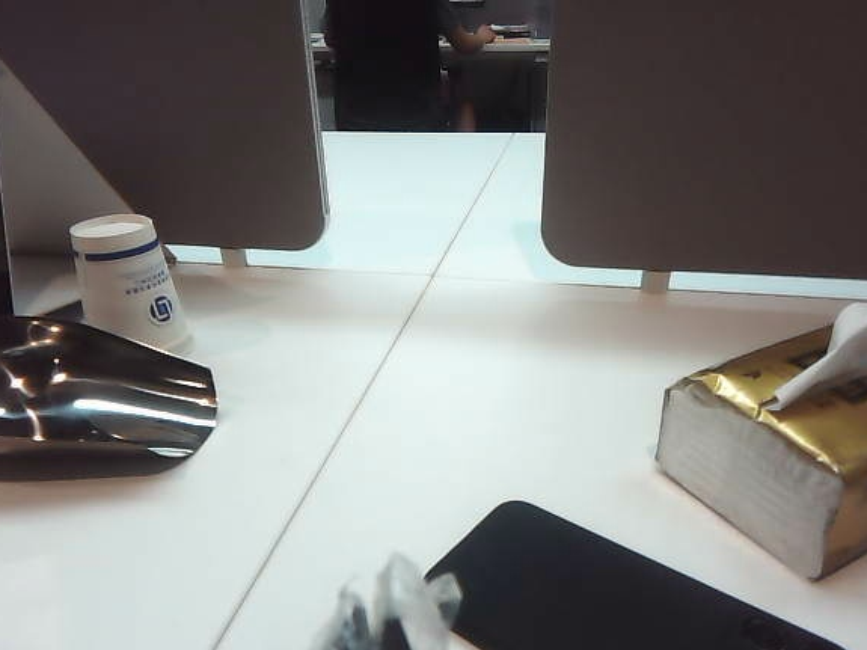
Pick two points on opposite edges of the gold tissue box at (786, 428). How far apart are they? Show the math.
True size ≈ 10.9 cm
Edge pixels: (758, 350), (838, 568)
Size in pixels = √((838 - 758)² + (568 - 350)²) = 232 px
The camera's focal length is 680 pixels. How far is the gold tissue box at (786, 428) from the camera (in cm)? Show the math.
Distance = focal length × true size / size in pixels = 680 × 10.9 / 232 = 31.9 cm
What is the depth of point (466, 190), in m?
0.899
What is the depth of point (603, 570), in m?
0.299
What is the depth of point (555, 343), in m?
0.515
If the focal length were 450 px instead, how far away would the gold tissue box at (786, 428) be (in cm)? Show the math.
Distance = focal length × true size / size in pixels = 450 × 10.9 / 232 = 21.1 cm
